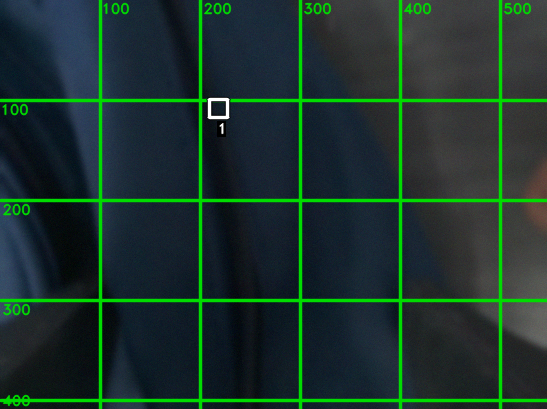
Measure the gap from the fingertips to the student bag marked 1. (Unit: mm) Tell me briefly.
I'd put it at 41 mm.
